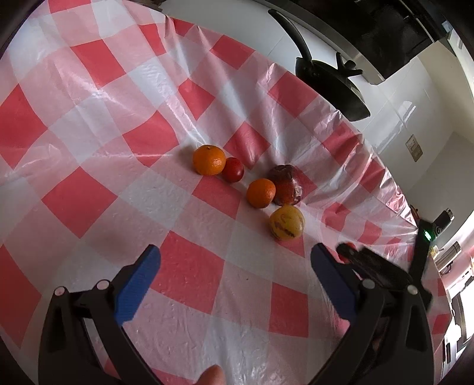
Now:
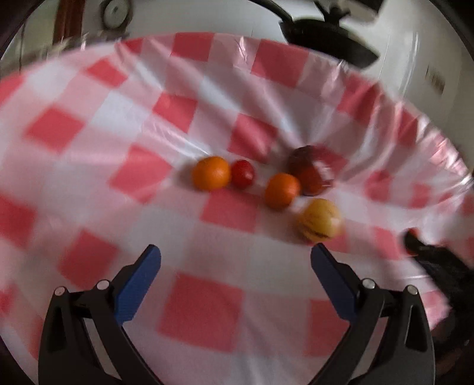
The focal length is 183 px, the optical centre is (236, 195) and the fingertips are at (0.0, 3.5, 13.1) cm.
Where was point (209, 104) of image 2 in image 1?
[223, 104]
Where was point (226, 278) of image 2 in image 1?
[210, 247]
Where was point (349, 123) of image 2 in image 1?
[328, 158]
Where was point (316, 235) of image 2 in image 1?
[285, 232]
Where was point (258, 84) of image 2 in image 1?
[269, 104]
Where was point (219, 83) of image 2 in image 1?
[239, 91]
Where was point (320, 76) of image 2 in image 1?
[319, 116]
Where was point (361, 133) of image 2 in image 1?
[335, 169]
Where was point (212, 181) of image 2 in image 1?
[211, 167]
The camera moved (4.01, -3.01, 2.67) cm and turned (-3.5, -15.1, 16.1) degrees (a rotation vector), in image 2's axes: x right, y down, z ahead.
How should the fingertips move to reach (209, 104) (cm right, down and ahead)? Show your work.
In image 1: (223, 104)
Lens distortion: noticeable, but triangulation still works here
Without the rotation = (223, 104) rotated by (3.5, 15.1, -16.1) degrees = (244, 91)
Disparity in x = 244 - 209 = 35 px
Pixels from centre = 244 - 236 = 8 px
Depth = (focal length * move right - pixels from centre * move ahead) / disparity = (183 * 4.01 - 8 * 2.67) / 35 = (733.83 - 21.36) / 35 = 712.47 / 35 = 20.4 cm
Right of the camera ≈ -3.3 cm
Down from the camera ≈ -11.2 cm
Offset = (right, down, depth) - fingertips = (-3.3, -11.2, 20.4) - (0.0, 3.5, 13.1) = (-3.3, -14.7, 7.3) cm
Between the fingers? no
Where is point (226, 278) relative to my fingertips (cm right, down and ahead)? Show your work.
In image 1: (210, 247)
Lens distortion: small
Without the rotation = (210, 247) rotated by (3.5, 15.1, -16.1) degrees = (272, 234)
Disparity in x = 272 - 226 = 46 px
Pixels from centre = 272 - 236 = 36 px
Depth = (focal length * move right - pixels from centre * move ahead) / disparity = (183 * 4.01 - 36 * 2.67) / 46 = (733.83 - 96.12) / 46 = 637.71 / 46 = 13.9 cm
Right of the camera ≈ -0.8 cm
Down from the camera ≈ 6.9 cm
Offset = (right, down, depth) - fingertips = (-0.8, 6.9, 13.9) - (0.0, 3.5, 13.1) = (-0.8, 3.4, 0.8) cm
Between the fingers? no
